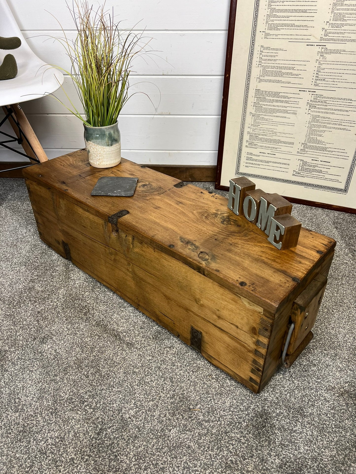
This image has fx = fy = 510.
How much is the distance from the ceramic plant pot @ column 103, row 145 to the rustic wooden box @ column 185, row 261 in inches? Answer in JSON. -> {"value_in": 17.2}
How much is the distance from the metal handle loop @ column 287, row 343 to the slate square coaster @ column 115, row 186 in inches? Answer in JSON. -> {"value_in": 20.2}
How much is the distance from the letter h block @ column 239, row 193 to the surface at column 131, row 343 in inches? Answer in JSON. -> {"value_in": 15.2}
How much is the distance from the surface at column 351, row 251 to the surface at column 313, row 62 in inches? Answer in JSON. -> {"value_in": 20.1}
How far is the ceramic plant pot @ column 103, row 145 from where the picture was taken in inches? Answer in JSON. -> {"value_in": 48.5}
